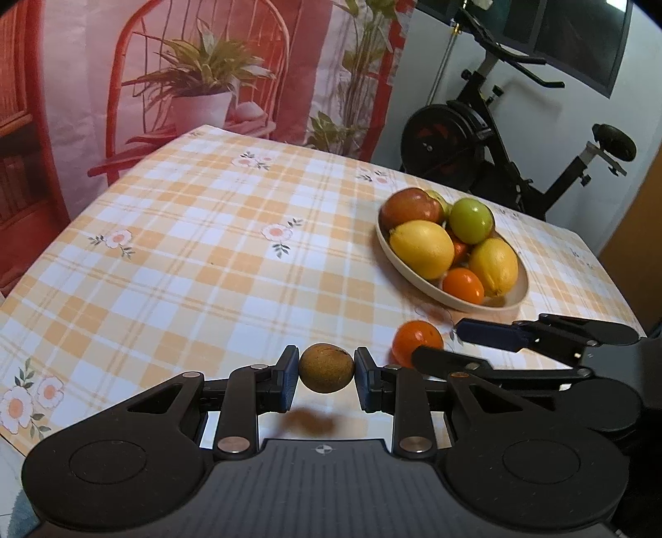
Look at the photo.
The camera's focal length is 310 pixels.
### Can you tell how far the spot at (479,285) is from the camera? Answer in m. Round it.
Around 0.27 metres.

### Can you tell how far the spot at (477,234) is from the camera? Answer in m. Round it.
Around 0.29 metres.

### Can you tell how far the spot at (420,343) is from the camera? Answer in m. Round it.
Around 0.21 metres.

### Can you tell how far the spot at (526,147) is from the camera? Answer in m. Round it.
Around 1.18 metres.

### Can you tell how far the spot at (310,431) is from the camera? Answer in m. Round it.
Around 0.18 metres.

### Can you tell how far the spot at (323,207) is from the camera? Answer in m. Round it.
Around 0.37 metres.

